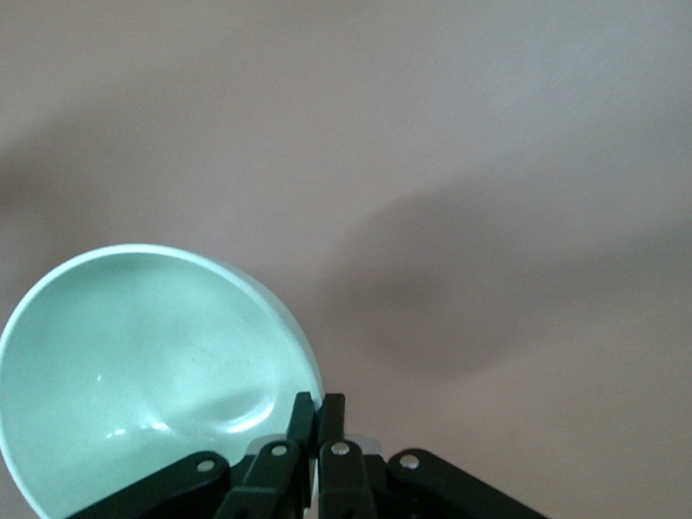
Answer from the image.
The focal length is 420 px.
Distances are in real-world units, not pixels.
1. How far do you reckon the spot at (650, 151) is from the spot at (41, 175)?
46.3 cm
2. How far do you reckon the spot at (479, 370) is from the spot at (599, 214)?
14.0 cm
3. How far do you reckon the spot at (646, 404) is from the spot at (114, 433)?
34.3 cm
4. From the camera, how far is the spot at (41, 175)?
34.6 cm
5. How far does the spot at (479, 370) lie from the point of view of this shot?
31.6 cm
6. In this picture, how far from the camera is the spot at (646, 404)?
30.1 cm
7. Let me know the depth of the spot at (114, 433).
18.7 cm
